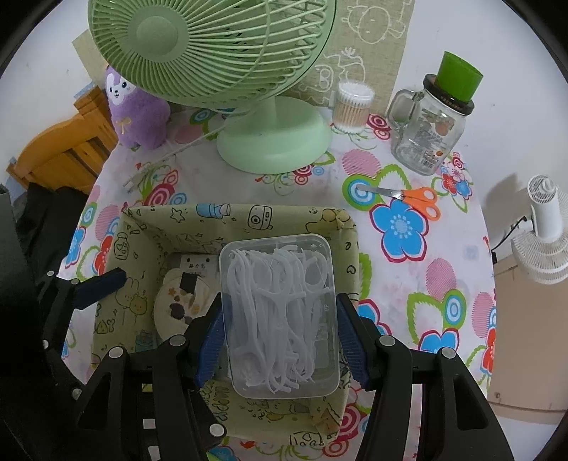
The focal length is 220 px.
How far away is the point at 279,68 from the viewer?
12.0cm

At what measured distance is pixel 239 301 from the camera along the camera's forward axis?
10.6 cm

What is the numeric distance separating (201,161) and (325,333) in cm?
29.0

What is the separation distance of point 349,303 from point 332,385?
0.048m

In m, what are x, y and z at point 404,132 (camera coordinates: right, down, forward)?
(0.167, -0.152, 0.237)

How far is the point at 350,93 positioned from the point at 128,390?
35.3cm

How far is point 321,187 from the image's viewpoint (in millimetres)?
265

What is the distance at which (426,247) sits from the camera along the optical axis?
0.752 ft

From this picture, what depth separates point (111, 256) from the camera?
0.467 ft

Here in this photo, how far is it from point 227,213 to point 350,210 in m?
0.160

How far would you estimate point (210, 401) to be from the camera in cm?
12.3

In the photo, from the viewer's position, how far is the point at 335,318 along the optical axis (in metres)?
0.107

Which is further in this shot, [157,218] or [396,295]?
[396,295]

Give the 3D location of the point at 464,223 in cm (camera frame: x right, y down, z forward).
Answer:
(26.8, -2.8, 23.7)

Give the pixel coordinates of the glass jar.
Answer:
(428, 140)

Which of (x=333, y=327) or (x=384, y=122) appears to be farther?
(x=384, y=122)

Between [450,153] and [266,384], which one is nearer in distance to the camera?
[266,384]

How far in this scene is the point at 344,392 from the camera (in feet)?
0.329
